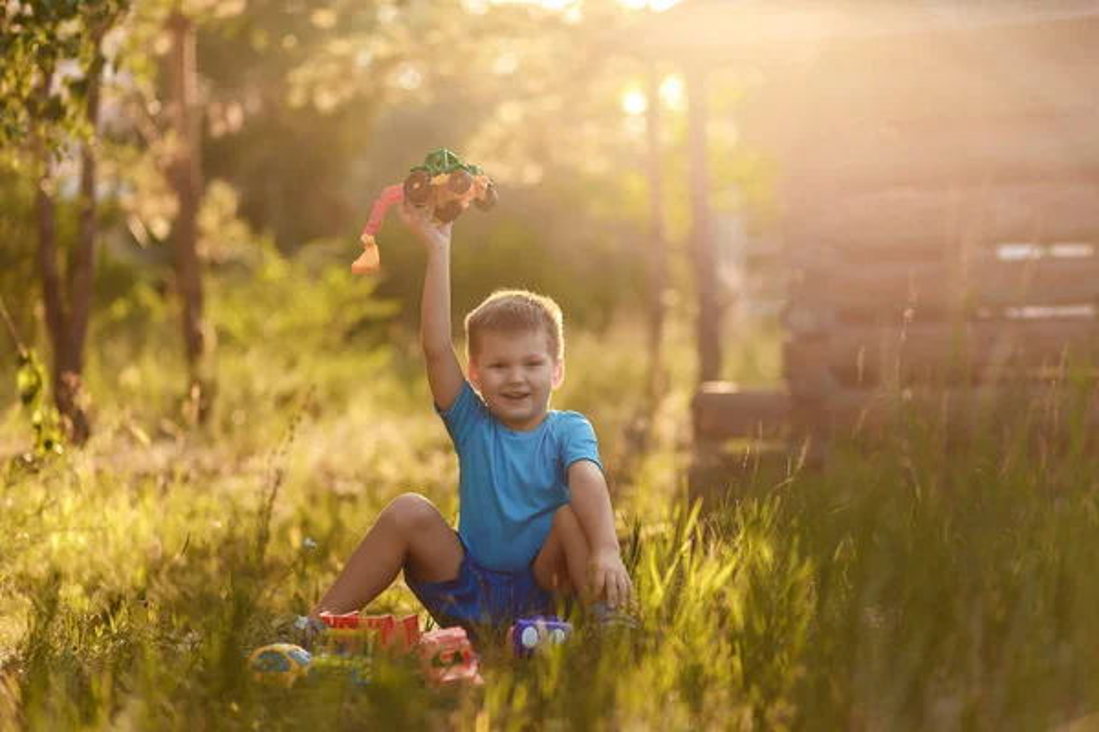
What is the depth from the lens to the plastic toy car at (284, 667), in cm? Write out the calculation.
Opposite edges: (248, 662), (312, 662)
True span across the view ≈ 14.3 cm
Apparent span = 312 - 248 = 64 px
Focal length ≈ 1390 px
Depth = focal length × true span / apparent span = 1390 × 14.3 / 64 = 310.6 cm
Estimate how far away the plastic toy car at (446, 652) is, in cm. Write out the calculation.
Opposite edges: (419, 654), (476, 654)
True span across the view ≈ 12.8 cm
Apparent span = 476 - 419 = 57 px
Depth = focal length × true span / apparent span = 1390 × 12.8 / 57 = 312.1 cm
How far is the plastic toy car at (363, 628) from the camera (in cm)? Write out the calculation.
Opposite edges: (326, 629), (422, 633)
True span across the view ≈ 23.3 cm
Apparent span = √((422 - 326)² + (633 - 629)²) = 96 px
Depth = focal length × true span / apparent span = 1390 × 23.3 / 96 = 337.4 cm
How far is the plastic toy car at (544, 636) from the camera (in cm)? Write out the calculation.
Opposite edges: (511, 647), (570, 624)
True span across the view ≈ 14.9 cm
Apparent span = √((570 - 511)² + (647 - 624)²) = 63 px
Depth = focal length × true span / apparent span = 1390 × 14.9 / 63 = 328.7 cm
